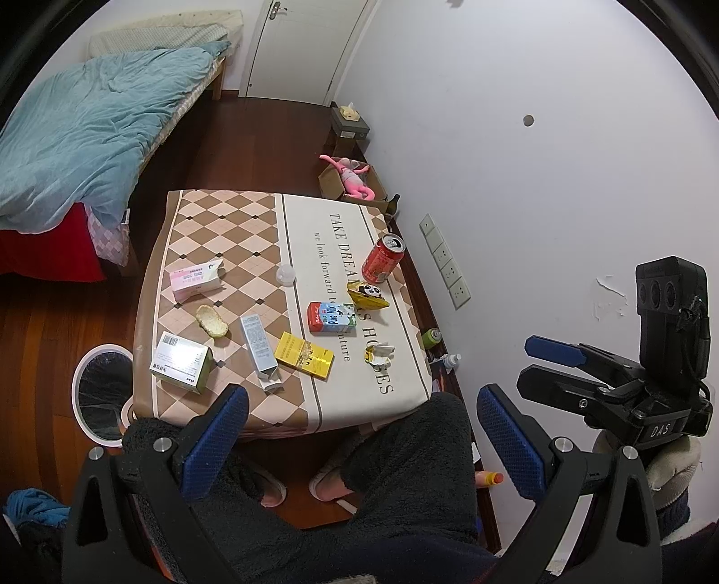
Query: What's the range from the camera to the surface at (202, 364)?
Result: Close to 14.0 inches.
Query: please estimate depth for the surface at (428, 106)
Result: Looks like 44.0 inches.
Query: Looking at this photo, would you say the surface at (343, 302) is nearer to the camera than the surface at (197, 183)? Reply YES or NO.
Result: YES
